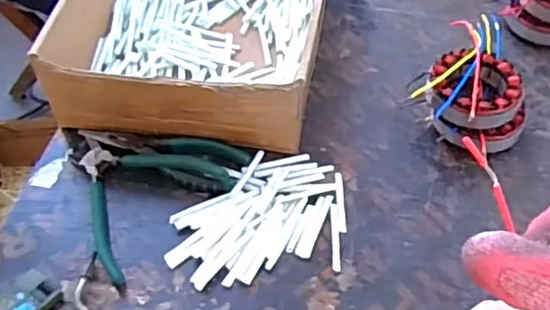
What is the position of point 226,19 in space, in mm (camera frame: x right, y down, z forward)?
(-56, -157, 695)

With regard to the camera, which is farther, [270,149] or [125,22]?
[125,22]

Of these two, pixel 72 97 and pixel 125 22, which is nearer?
pixel 72 97

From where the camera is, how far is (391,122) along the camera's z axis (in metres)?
0.597

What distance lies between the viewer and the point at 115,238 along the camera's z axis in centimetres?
51.3

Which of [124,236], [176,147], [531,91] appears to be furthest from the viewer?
[531,91]

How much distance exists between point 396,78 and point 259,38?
0.523ft

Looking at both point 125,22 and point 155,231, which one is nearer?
point 155,231

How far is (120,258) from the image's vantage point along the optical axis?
1.641ft

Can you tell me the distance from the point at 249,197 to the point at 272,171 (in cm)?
4.0

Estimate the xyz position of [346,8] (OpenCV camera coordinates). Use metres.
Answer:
(0.087, -0.177, 0.716)

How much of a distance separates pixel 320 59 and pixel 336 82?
0.038 m

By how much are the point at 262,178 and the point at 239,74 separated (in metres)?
0.139

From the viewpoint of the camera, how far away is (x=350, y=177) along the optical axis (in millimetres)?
551

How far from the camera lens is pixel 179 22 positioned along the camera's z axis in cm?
67.8

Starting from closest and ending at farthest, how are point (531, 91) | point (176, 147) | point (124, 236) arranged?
point (124, 236) < point (176, 147) < point (531, 91)

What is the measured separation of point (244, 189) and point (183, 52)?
0.632 ft

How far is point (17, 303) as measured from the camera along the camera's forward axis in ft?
1.519

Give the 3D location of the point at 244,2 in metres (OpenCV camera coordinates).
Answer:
(-0.036, -0.180, 0.710)

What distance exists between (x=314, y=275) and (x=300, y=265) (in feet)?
0.047

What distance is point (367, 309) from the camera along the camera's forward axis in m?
0.469

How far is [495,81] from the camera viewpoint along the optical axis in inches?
22.20

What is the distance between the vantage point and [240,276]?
19.13 inches
